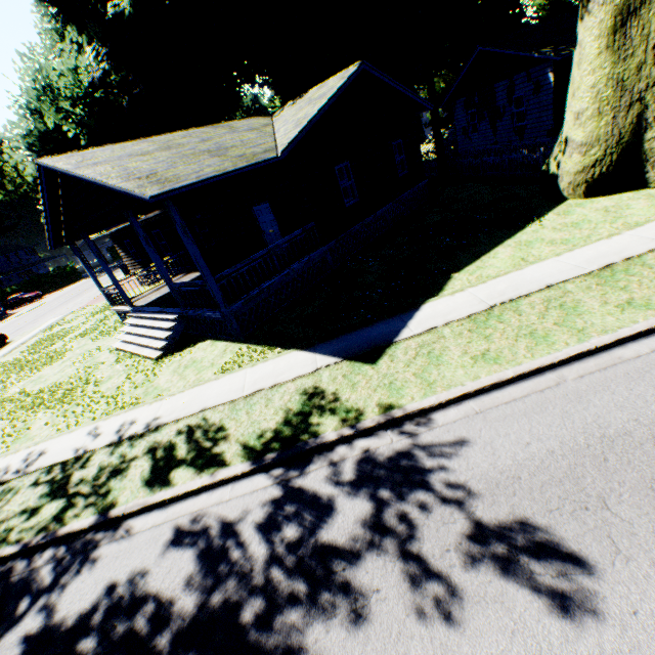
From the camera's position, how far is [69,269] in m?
50.6

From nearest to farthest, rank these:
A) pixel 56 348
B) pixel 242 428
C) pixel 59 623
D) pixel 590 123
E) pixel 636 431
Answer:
pixel 636 431 < pixel 59 623 < pixel 242 428 < pixel 590 123 < pixel 56 348

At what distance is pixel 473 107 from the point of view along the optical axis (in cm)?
2283

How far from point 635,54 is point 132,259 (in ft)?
90.9

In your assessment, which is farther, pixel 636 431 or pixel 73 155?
pixel 73 155

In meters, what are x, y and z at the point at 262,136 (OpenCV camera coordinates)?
(-2.44, -7.16, 12.28)

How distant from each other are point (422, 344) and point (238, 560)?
15.6ft

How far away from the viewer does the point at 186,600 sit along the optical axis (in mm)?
3926

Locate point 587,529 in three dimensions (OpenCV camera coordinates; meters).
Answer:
(2.58, 2.00, 3.25)

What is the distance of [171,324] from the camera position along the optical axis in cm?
1133

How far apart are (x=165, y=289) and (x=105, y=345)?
12.1 feet

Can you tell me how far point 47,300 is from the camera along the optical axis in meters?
41.1

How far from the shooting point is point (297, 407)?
6227 millimetres

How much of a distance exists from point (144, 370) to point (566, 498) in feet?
36.1

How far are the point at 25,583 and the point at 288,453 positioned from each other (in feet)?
14.1

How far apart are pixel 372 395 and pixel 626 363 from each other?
380 centimetres

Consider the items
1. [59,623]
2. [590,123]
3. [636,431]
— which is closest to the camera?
[636,431]

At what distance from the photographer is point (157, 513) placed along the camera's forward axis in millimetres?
5262

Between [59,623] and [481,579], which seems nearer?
[481,579]

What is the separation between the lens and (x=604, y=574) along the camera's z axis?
2.92m

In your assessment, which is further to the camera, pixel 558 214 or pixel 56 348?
pixel 56 348

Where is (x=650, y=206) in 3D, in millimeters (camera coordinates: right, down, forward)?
(8858, -3327, 8984)

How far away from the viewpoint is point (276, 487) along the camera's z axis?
4.93 m
